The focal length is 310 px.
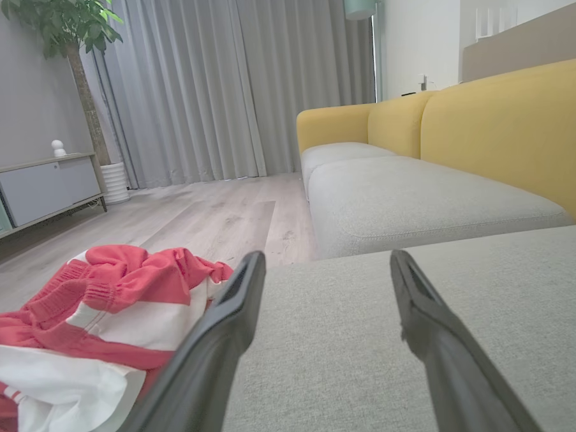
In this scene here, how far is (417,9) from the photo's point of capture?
218.8cm

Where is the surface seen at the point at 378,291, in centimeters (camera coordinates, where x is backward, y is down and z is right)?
(-34.2, 8.7, 10.3)

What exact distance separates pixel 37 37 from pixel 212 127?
158.1cm

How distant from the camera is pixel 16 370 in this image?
0.224 metres

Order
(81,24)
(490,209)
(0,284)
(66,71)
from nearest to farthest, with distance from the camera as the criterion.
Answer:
(490,209)
(0,284)
(81,24)
(66,71)

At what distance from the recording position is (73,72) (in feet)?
9.568

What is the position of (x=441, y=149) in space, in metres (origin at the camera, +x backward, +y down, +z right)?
(-1.387, -0.309, 0.710)

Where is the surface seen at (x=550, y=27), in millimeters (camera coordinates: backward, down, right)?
(-1059, -711, 974)

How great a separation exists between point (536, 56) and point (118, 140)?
3849 mm

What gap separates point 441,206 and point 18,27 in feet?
11.104

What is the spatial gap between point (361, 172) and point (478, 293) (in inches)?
35.67

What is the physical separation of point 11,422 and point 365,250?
1.864ft

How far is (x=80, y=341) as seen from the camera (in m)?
0.228

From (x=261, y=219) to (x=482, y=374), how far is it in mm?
2015

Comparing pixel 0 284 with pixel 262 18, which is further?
pixel 262 18

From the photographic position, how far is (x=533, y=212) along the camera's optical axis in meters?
0.642

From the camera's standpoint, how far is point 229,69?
3.510 metres

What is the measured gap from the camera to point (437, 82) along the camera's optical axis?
78.84 inches

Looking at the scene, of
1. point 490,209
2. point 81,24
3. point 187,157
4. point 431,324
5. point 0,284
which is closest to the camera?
point 431,324

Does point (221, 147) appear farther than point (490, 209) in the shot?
Yes

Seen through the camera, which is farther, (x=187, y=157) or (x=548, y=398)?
(x=187, y=157)

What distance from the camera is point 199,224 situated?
6.959ft

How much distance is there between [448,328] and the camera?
0.068 metres
